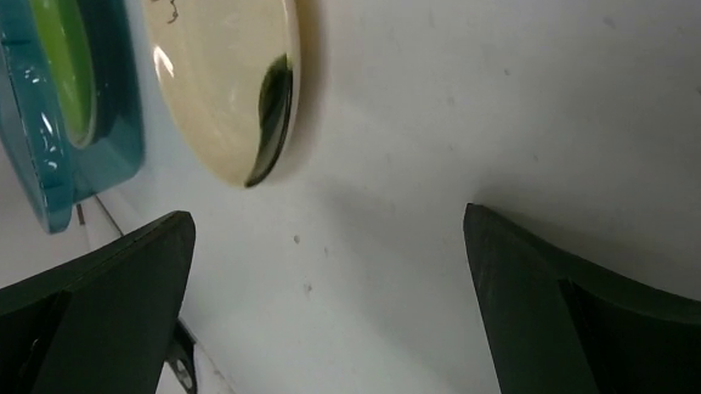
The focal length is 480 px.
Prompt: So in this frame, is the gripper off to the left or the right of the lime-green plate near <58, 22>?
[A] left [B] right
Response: [B] right

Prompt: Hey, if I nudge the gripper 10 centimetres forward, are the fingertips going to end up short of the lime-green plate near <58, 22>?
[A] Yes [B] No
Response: [A] Yes

